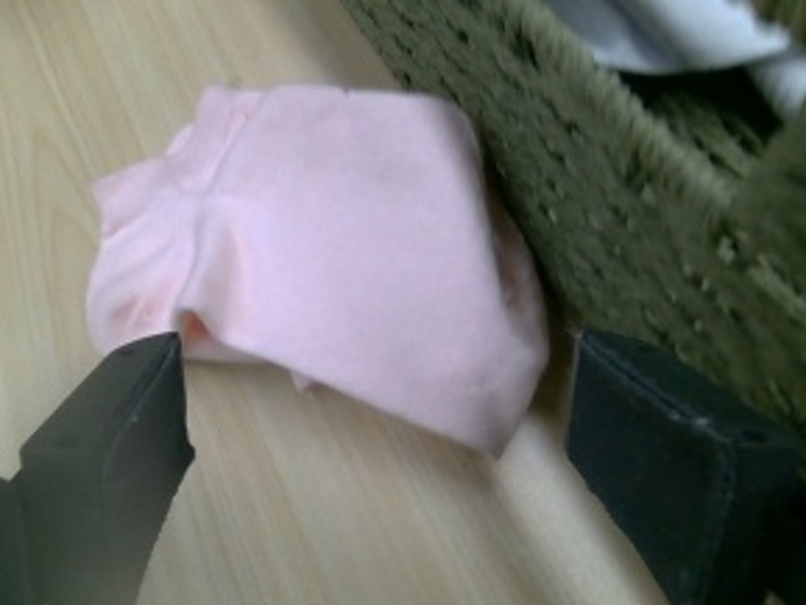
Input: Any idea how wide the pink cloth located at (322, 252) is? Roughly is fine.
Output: 8 centimetres
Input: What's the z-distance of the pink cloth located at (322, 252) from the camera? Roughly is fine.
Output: 16 centimetres
